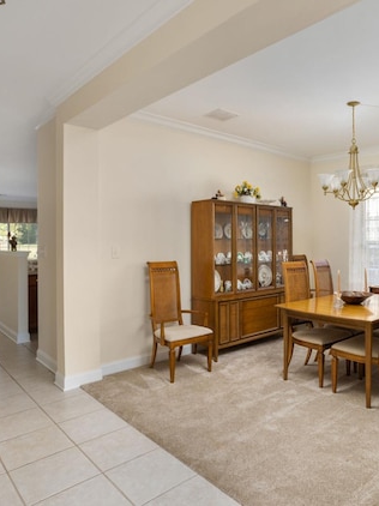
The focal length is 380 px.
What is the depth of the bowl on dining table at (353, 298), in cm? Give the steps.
Edges: (340, 295), (369, 297)
Real span ≈ 27.4 cm
Span in pixels = √((369 - 340)² + (297 - 295)²) = 29 px
Distance from the camera = focal length × real span / span in pixels = 380 × 27.4 / 29 = 359.0 cm
